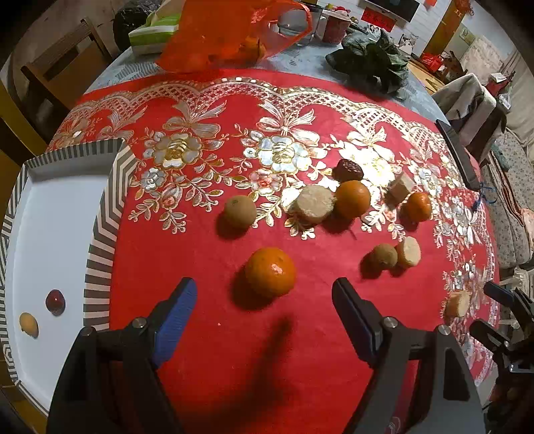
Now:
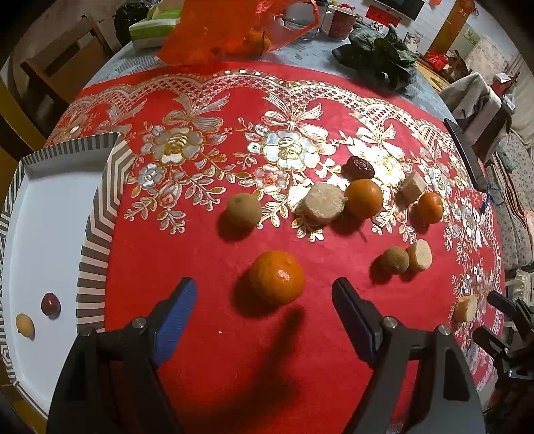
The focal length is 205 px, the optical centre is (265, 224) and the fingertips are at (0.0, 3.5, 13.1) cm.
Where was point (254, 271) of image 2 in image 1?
[249, 267]
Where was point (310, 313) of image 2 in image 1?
[304, 309]
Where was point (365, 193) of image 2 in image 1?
[354, 194]
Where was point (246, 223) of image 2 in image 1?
[243, 224]
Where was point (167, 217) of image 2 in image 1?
[169, 218]
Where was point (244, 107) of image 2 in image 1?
[240, 114]
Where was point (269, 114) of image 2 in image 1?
[264, 120]
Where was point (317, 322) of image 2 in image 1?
[311, 317]
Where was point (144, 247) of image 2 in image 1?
[148, 247]
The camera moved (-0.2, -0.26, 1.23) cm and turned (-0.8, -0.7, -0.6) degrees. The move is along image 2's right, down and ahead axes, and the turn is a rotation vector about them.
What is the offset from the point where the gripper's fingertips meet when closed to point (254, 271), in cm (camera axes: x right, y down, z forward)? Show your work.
Match in image 1: (249, 267)
Lens distortion: small
Corrected for the turn = (249, 267) rotated by (0.8, 0.7, 0.6) degrees = (251, 264)
Parallax in y = 264 - 271 = -7 px, too small to triangulate
Depth: about 12.1 cm
Right of the camera = (x - centre x) * depth / focal length = (254 - 265) * 12.1 / 205 = -0.6 cm
Down from the camera = (y - centre y) * depth / focal length = (271 - 224) * 12.1 / 205 = 2.8 cm
From the fingertips = (right, down, depth) - fingertips = (-0.6, 2.8, 12.1) - (0.0, 3.5, 13.1) = (-0.6, -0.7, -1.0) cm
Is that point where the fingertips would close? yes
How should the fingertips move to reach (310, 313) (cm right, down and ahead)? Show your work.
Match in image 1: (304, 309)
Lens distortion: too large to triangulate
Depth: about 13.8 cm
Right of the camera: about 3.3 cm
Down from the camera: about 6.5 cm
From the fingertips = (right, down, depth) - fingertips = (3.3, 6.5, 13.8) - (0.0, 3.5, 13.1) = (3.3, 3.0, 0.7) cm
Is that point where the fingertips would close? no
